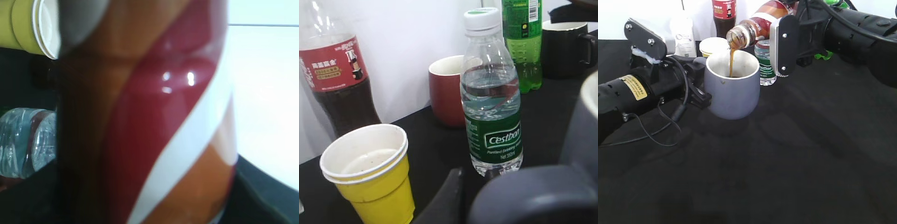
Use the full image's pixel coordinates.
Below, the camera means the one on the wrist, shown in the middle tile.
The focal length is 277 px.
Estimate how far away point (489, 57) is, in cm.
24.0
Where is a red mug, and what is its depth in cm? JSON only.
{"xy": [446, 90], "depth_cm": 36.3}
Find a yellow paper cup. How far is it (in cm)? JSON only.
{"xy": [372, 181], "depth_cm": 21.2}
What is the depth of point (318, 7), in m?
0.27
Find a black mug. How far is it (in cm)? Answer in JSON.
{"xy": [567, 45], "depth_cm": 46.3}
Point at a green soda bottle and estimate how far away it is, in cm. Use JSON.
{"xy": [522, 34], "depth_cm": 41.6}
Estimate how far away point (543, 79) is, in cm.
49.4
